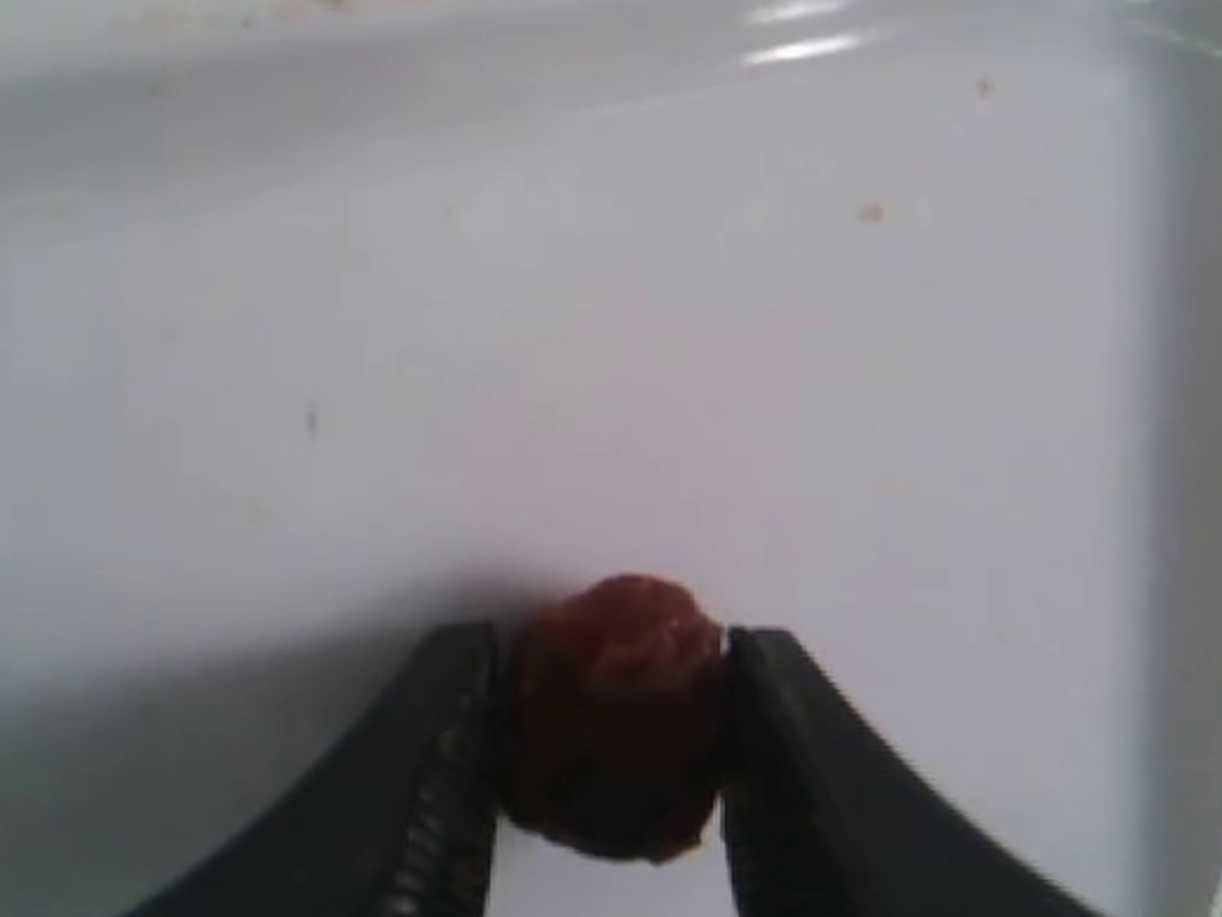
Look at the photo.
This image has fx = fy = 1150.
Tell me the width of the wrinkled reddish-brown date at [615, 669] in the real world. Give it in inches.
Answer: Around 0.8 in, I'd say.
